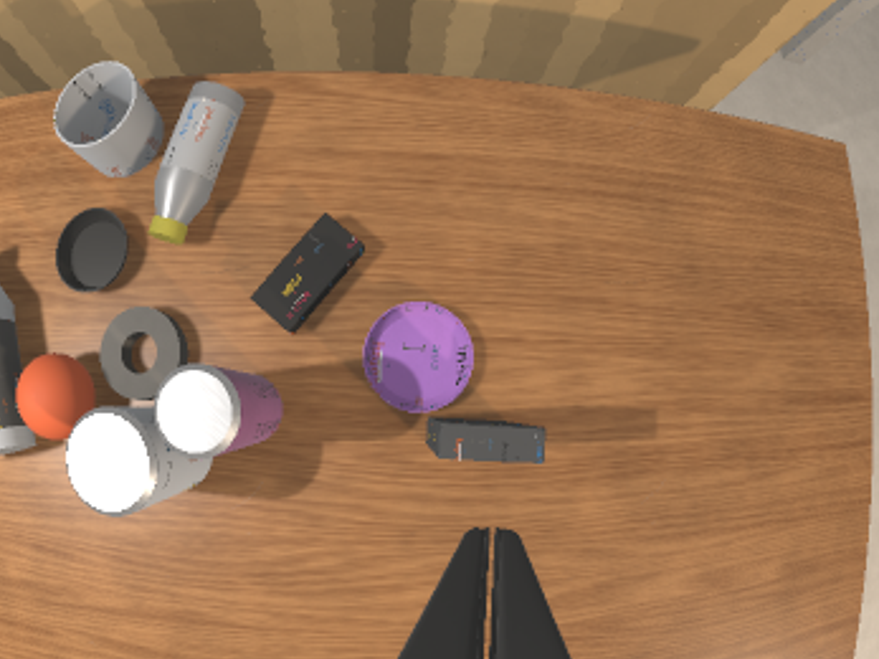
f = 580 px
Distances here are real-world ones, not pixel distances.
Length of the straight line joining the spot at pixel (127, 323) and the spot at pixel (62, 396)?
7.9 centimetres.
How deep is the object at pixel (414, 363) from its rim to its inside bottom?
1.0 centimetres.
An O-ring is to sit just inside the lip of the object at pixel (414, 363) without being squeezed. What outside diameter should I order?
8.1 centimetres.
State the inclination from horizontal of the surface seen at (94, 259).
0°.
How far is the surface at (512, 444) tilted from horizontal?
0°.
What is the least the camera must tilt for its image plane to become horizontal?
8°.
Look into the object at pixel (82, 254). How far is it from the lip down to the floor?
1.5 centimetres.
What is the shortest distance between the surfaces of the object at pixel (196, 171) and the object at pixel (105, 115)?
2.3 centimetres.
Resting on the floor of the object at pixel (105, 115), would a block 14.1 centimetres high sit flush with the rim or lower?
No.
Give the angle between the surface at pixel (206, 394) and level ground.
0°.
